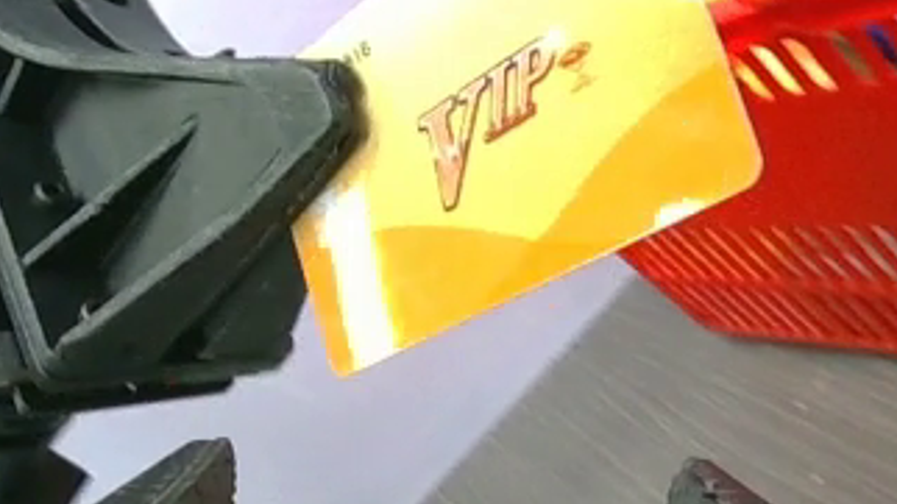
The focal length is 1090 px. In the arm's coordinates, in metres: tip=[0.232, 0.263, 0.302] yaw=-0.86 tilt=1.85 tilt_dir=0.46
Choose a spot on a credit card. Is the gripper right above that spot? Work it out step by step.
Credit card: at (530, 98)
Going straight down, the gripper lands: below the image
Gap right in the image ≈ 0.039 m
Gap up in the image ≈ 0.025 m
Image right, in the arm's axes = (cos(yaw), sin(yaw)) = (cos(-0.86), sin(-0.86)) = (0.652, -0.758)
Image up, in the arm's axes = (-sin(yaw), cos(yaw)) = (0.758, 0.652)
Move = gap right × image right + gap up × image up = 0.039 × (0.652, -0.758) + 0.025 × (0.758, 0.652) = (0.044, -0.013) m
New position = tip + move = (0.232, 0.263) + (0.044, -0.013) = (0.276, 0.250) m
Length of the move = √(0.044² + (-0.013)²) = 0.046 m
Lined up (within 0.02 m)? 0.046 ≥ 0.02, so no
